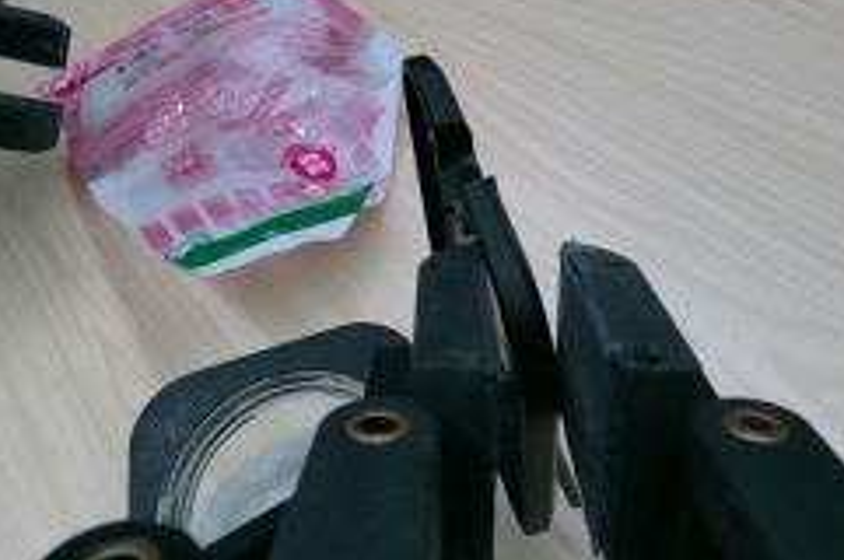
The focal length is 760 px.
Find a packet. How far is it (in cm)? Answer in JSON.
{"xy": [229, 110], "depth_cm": 35.5}
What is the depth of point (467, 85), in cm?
37.5
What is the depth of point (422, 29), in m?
0.408
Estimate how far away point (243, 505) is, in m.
0.174
